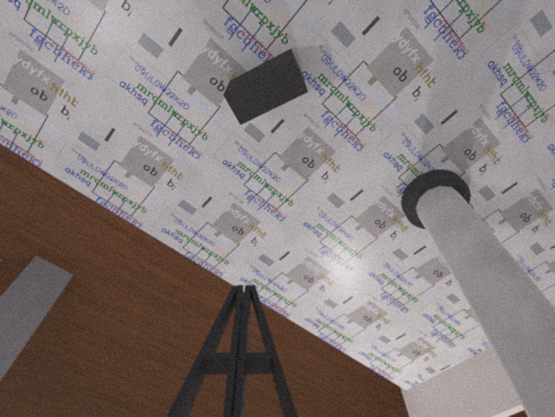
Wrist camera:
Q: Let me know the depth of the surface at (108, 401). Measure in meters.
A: 2.069 m
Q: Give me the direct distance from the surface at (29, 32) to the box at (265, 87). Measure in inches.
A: 10.7 in
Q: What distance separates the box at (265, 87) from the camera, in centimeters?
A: 35.7 cm
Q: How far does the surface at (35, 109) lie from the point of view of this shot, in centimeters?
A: 43.1 cm
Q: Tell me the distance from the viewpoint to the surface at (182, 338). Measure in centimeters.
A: 175.1 cm
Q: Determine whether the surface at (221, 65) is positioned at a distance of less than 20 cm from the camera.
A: no
